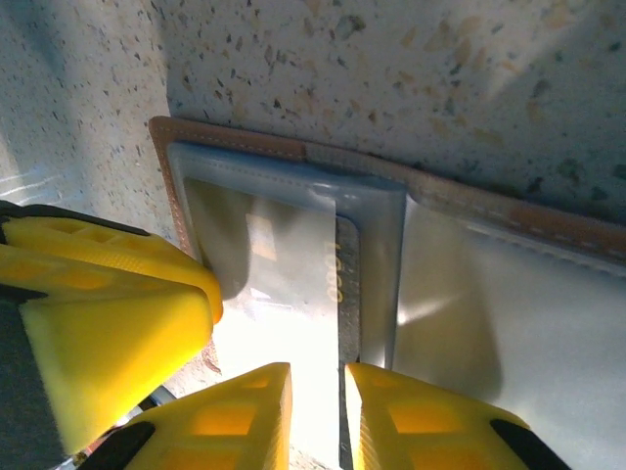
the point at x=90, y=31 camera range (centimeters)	12.1
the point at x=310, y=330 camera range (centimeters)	10.5
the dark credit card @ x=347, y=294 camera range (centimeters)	9.0
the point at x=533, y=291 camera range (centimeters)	6.4
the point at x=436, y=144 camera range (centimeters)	6.5
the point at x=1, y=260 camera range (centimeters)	8.5
